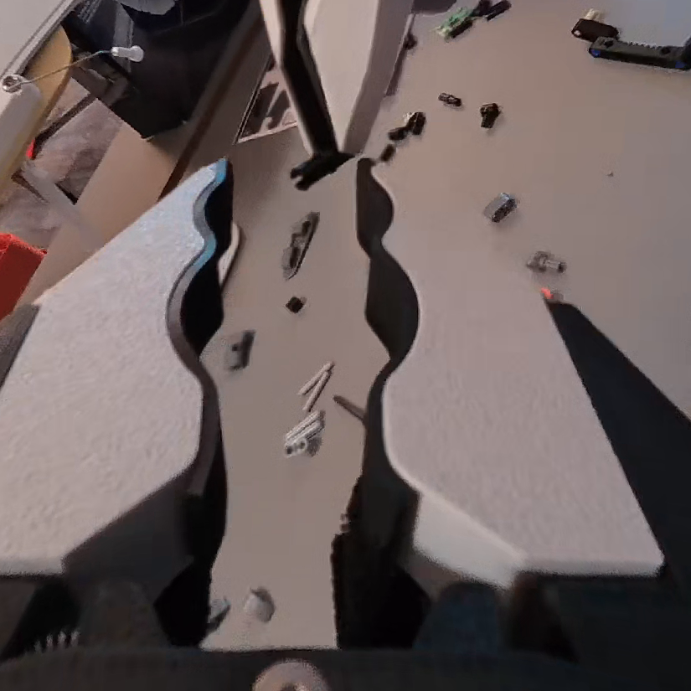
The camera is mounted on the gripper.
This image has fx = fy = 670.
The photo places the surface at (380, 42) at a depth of 12.4 centimetres.
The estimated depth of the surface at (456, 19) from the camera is 43.4 centimetres.
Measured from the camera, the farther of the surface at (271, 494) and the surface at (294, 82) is the surface at (271, 494).
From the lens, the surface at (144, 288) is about 9.4 centimetres away.
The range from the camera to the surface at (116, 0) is 53.5 centimetres.
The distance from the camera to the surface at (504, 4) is 41.2 centimetres.
